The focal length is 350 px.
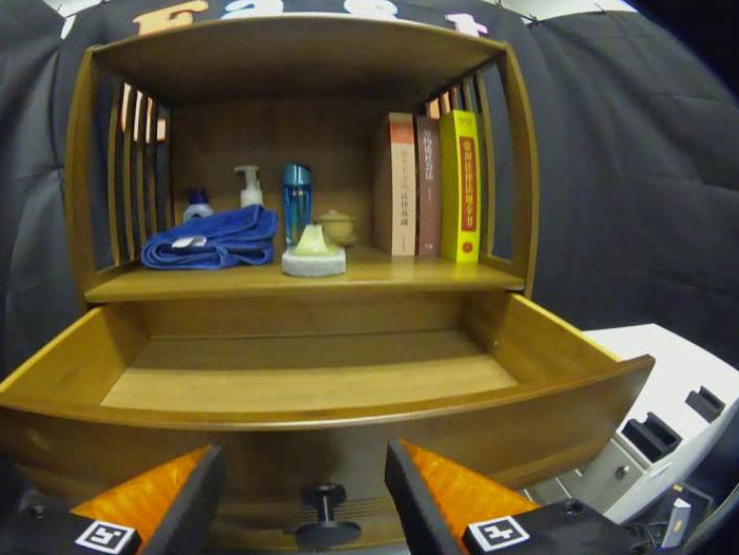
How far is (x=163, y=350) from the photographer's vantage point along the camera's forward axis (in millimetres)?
411

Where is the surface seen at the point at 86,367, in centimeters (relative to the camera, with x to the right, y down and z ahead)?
(-29.0, 10.1, 25.8)

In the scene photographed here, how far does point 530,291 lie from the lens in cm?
40.8

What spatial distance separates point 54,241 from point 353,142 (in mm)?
907

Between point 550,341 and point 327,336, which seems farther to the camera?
point 327,336

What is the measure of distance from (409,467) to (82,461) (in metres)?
0.169

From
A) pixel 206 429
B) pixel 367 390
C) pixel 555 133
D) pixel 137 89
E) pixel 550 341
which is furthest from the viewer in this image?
pixel 555 133

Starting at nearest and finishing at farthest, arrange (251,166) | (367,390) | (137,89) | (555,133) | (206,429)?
(206,429) → (367,390) → (137,89) → (251,166) → (555,133)

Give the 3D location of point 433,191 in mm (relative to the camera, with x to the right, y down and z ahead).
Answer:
(111, -164, 555)

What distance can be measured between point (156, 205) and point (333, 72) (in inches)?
16.80

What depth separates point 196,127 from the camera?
59.1 cm

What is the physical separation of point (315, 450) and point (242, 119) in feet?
2.314

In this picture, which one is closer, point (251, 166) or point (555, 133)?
point (251, 166)

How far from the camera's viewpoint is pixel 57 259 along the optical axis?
71.6cm

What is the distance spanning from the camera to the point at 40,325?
0.660 m

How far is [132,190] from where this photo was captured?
43.1 centimetres

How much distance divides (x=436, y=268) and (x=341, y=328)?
17.1 centimetres

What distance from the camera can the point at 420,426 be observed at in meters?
0.141

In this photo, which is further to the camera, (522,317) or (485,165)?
(485,165)

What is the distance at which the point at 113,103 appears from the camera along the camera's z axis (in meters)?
0.341

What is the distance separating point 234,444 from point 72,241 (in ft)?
1.126

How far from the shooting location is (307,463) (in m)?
0.133

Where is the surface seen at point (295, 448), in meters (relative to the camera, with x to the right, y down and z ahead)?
(-0.029, 0.085, 0.130)
